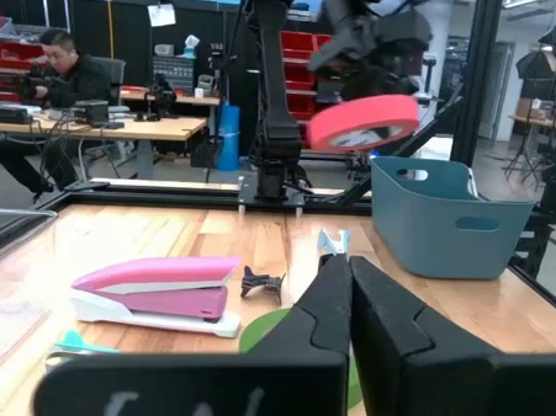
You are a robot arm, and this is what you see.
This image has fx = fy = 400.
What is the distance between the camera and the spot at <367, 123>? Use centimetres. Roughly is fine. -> The camera is 42 centimetres from the spot at <367, 123>.
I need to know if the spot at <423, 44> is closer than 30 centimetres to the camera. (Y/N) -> N
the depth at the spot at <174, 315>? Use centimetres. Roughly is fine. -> I'd estimate 41 centimetres.
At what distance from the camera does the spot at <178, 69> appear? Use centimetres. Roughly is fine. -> Around 462 centimetres.
